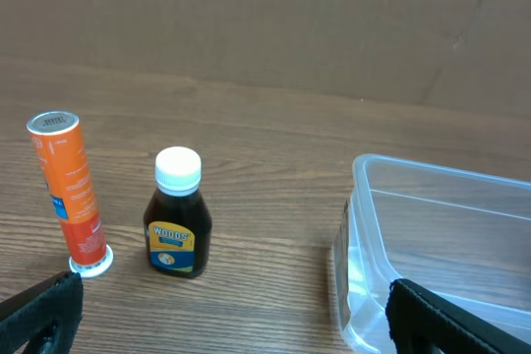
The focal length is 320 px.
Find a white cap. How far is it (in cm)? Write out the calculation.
Position in the image: (179, 165)
Edges: (178, 147), (178, 196)
Apparent size = 196 − 147 = 49 px
True size ≈ 3.3 cm
Depth = focal length × true size ÷ apparent size = 320 × 3.3 ÷ 49 = 21.6 cm
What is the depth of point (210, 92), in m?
0.546
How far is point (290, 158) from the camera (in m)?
0.421
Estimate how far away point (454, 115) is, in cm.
59.1
